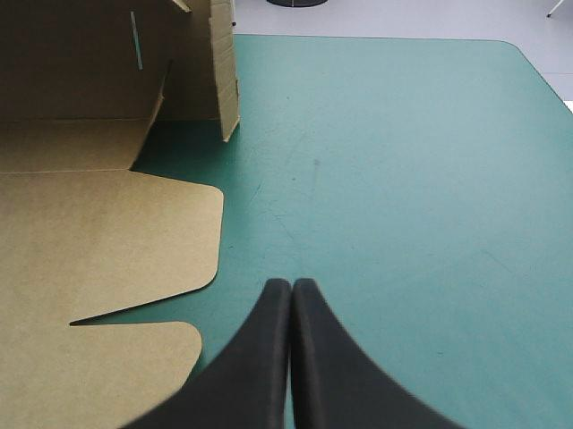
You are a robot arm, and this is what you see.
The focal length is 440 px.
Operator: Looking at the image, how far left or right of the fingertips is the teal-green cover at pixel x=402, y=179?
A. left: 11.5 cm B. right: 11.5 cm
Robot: B.
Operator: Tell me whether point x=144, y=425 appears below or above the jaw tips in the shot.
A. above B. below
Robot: B.
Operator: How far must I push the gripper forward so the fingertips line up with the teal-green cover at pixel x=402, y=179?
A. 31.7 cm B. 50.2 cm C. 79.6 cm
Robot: A.
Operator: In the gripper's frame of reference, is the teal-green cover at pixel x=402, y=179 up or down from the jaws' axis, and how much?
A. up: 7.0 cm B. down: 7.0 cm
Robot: B.
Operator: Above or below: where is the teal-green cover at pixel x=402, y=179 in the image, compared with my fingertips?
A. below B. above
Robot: B.
